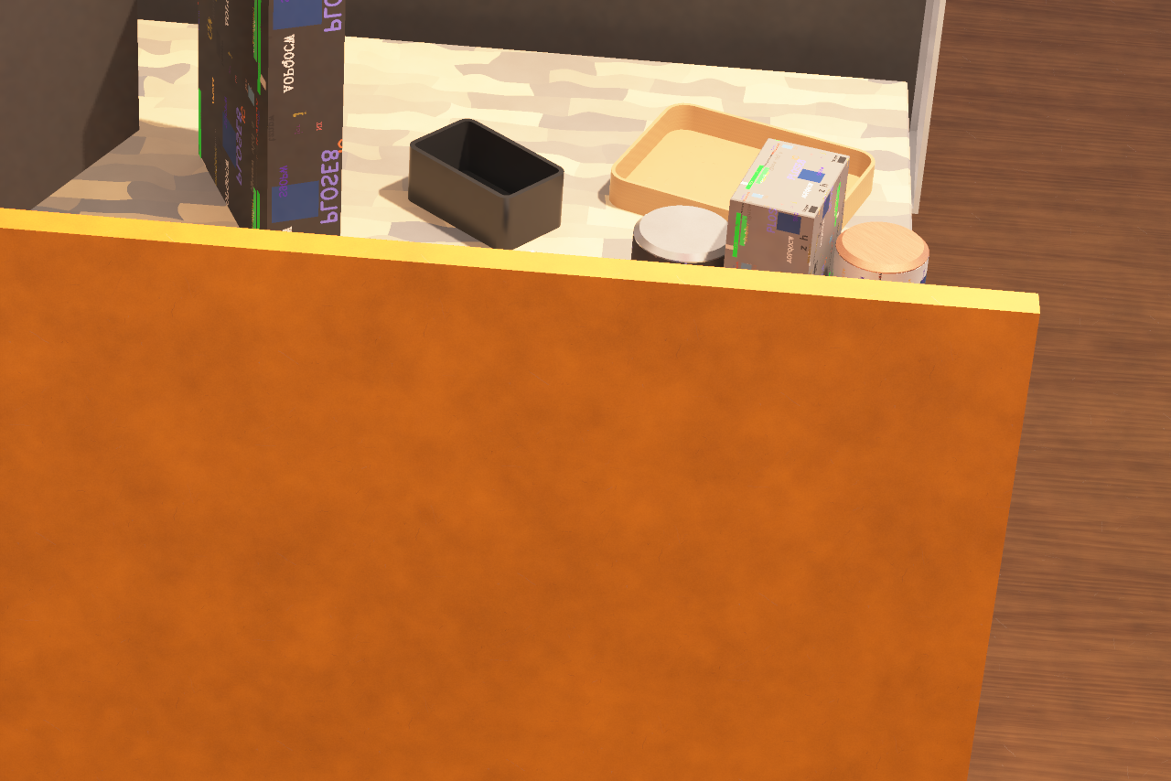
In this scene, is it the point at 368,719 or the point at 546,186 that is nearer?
the point at 368,719

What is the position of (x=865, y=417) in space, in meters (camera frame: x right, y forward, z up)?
(0.152, 1.869, -0.015)

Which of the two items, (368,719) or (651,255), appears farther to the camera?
(651,255)

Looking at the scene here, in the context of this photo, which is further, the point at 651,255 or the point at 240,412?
the point at 651,255

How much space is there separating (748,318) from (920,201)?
8.881 ft

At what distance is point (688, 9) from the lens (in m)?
2.90

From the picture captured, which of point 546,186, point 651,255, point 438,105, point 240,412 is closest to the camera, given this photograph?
point 240,412

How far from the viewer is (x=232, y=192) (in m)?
2.63

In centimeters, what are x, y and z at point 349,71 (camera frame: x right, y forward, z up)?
(-19.5, 283.8, 26.3)

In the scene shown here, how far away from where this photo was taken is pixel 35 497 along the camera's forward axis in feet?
6.34

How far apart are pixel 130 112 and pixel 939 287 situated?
903mm

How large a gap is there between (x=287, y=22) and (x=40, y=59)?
176mm

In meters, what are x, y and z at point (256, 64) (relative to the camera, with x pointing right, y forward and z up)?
(-0.239, 2.499, 0.237)

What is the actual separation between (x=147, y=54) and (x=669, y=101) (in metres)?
0.43

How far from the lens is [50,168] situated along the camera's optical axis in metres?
2.48

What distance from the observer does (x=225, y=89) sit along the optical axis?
259.8 centimetres

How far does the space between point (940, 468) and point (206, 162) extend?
97.0cm

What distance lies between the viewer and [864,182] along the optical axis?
2695mm

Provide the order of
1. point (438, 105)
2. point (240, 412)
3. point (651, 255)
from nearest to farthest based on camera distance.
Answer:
1. point (240, 412)
2. point (651, 255)
3. point (438, 105)

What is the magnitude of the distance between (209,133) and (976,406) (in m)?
0.97

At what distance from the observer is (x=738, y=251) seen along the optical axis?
240.0 centimetres

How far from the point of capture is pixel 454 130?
2.68 metres

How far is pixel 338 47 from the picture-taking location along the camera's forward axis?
2.48m
